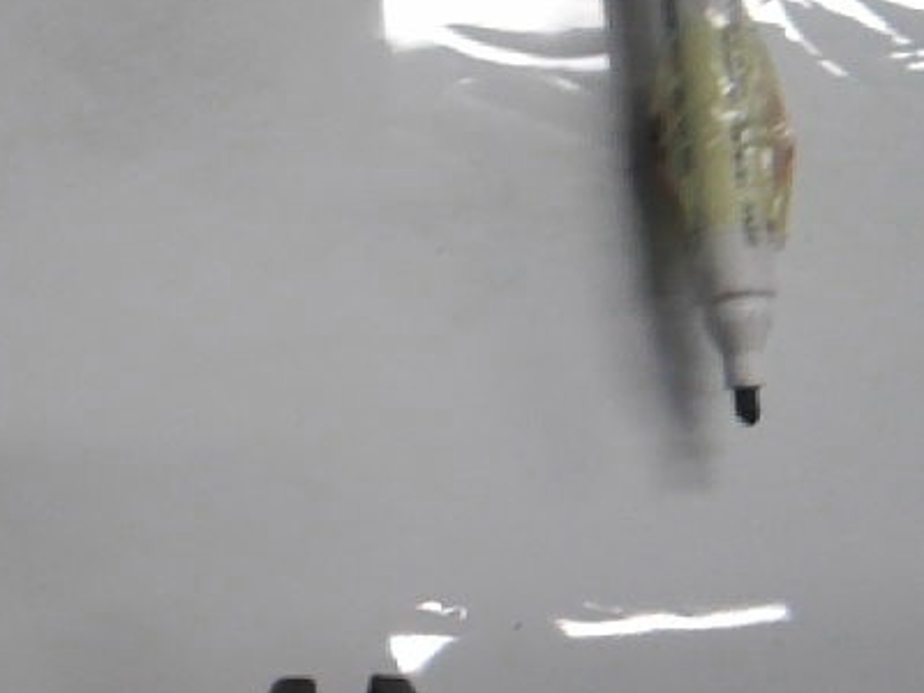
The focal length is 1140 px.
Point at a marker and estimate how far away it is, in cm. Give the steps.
Position in the image: (724, 135)
Edges: (672, 184), (793, 153)
Size in the image = sqrt((793 - 672)^2 + (184 - 153)^2) = 125 px
True size ≈ 2.6 cm
Distance = focal length * true size / size in the image = 1140 * 2.6 / 125 = 23.7 cm
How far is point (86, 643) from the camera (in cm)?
23.0
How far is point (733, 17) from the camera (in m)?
0.23
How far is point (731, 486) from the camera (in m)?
0.24
